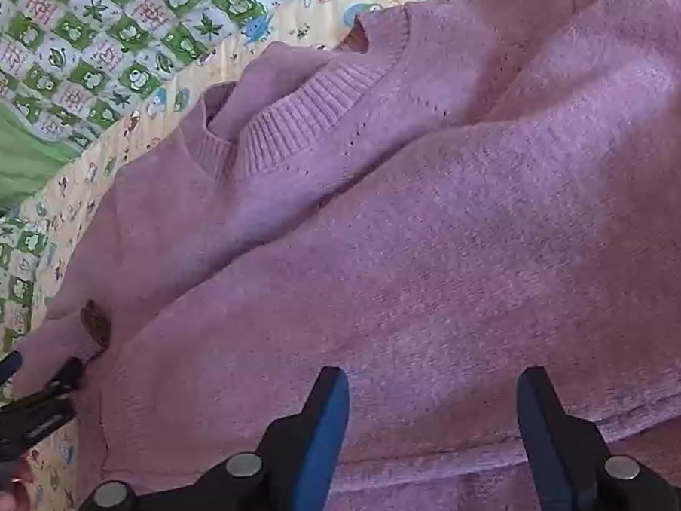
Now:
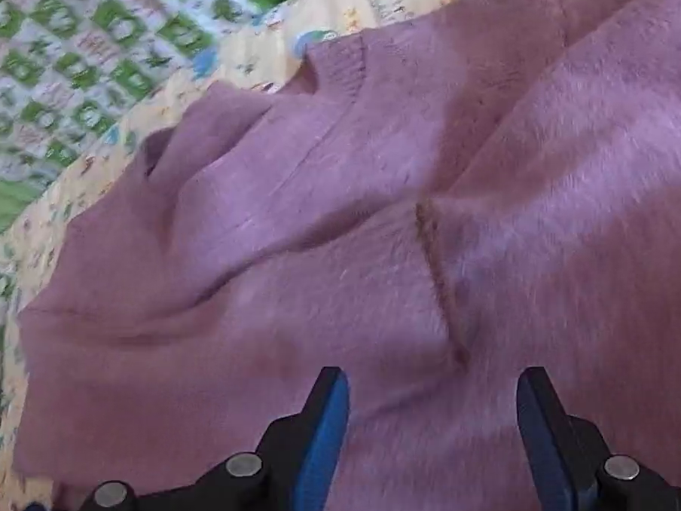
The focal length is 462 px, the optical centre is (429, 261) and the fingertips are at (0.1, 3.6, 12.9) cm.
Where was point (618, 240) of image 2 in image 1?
[612, 151]
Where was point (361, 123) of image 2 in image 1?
[406, 72]
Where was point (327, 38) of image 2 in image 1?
[374, 9]
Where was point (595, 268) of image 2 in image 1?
[593, 172]
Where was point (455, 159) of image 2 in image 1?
[484, 98]
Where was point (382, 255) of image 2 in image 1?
[425, 169]
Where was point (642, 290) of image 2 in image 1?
[632, 187]
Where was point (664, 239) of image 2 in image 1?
[646, 150]
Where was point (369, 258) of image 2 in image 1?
[414, 171]
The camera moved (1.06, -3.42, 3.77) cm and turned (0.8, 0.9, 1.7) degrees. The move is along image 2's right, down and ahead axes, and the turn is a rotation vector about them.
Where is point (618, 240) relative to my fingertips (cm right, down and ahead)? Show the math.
Same point in image 1: (612, 151)
Lens distortion: too large to triangulate
Estimated depth ≈ 12.1 cm
Right of the camera ≈ 5.3 cm
Down from the camera ≈ -0.6 cm
From the fingertips = (right, down, depth) - fingertips = (5.3, -0.6, 12.1) - (0.1, 3.6, 12.9) = (5.2, -4.2, -0.8) cm
Would closing now pinch that exact spot? no
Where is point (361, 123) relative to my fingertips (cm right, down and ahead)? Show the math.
Same point in image 1: (406, 72)
Lens distortion: too large to triangulate
Estimated depth ≈ 18.1 cm
Right of the camera ≈ -2.8 cm
Down from the camera ≈ -5.6 cm
From the fingertips = (right, down, depth) - fingertips = (-2.8, -5.6, 18.1) - (0.1, 3.6, 12.9) = (-2.9, -9.2, 5.2) cm
Would closing now pinch that exact spot? no
